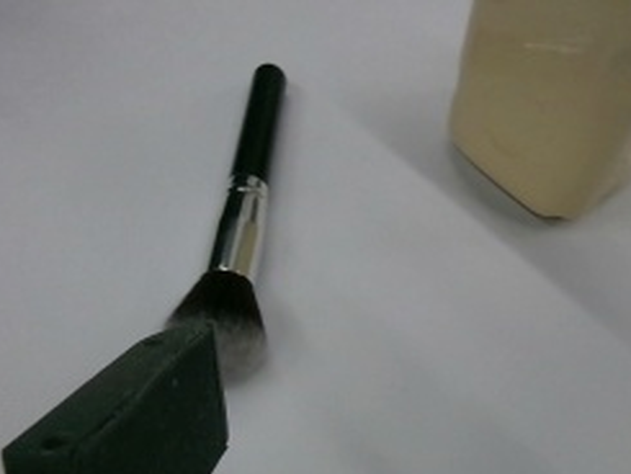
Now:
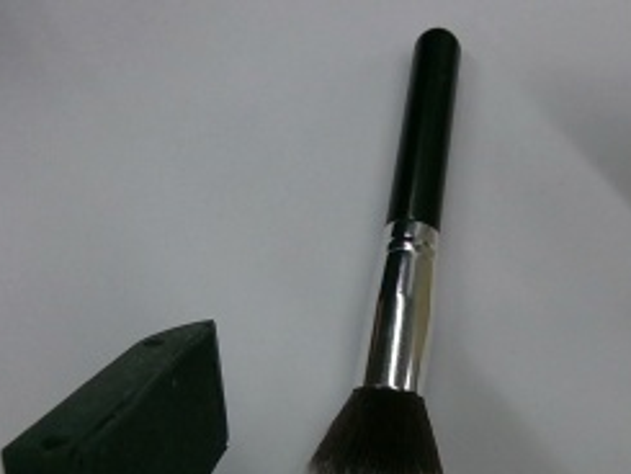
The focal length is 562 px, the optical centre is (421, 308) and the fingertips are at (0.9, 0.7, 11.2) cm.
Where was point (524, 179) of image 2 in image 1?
[337, 158]
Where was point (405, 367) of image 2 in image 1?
[240, 263]
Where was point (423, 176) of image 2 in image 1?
[256, 147]
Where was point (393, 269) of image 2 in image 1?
[232, 203]
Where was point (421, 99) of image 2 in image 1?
[254, 104]
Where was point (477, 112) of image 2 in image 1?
[303, 118]
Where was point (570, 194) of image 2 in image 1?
[371, 166]
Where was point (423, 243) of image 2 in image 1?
[255, 189]
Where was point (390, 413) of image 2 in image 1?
[226, 285]
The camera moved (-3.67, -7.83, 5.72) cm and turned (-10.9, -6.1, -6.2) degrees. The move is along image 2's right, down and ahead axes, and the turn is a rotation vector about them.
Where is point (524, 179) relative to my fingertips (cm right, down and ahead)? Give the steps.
Match in image 1: (337, 158)
Lens distortion: small
Corrected for the turn = (337, 158) rotated by (10.9, 6.1, 6.2) degrees = (417, 32)
Shift in y = 32 - 179 = -147 px
Pixels from centre = 32 - 308 = -276 px
Depth = (focal length * move down - pixels from centre * move ahead) / shift = (562 * (-7.83) - (-276) * 5.72) / (-147) = (-4400.46 - (-1578.72)) / (-147) = -2821.74 / (-147) = 19.2 cm
Right of the camera = (x - centre x) * depth / focal length = (524 - 421) * 19.2 / 562 = 3.5 cm
Down from the camera = (y - centre y) * depth / focal length = (179 - 308) * 19.2 / 562 = -4.4 cm
From the fingertips = (right, down, depth) - fingertips = (3.5, -4.4, 19.2) - (0.9, 0.7, 11.2) = (2.6, -5.1, 8.0) cm
Between the fingers? no
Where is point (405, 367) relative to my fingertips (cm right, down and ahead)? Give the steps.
Match in image 1: (240, 263)
Lens distortion: small
Corrected for the turn = (240, 263) rotated by (10.9, 6.1, 6.2) degrees = (311, 139)
Shift in y = 139 - 367 = -228 px
Pixels from centre = 139 - 308 = -169 px
Depth = (focal length * move down - pixels from centre * move ahead) / shift = (562 * (-7.83) - (-169) * 5.72) / (-228) = (-4400.46 - (-966.68)) / (-228) = -3433.78 / (-228) = 15.1 cm
Right of the camera = (x - centre x) * depth / focal length = (405 - 421) * 15.1 / 562 = -0.4 cm
Down from the camera = (y - centre y) * depth / focal length = (367 - 308) * 15.1 / 562 = 1.6 cm
From the fingertips = (right, down, depth) - fingertips = (-0.4, 1.6, 15.1) - (0.9, 0.7, 11.2) = (-1.3, 0.9, 3.9) cm
Between the fingers? no
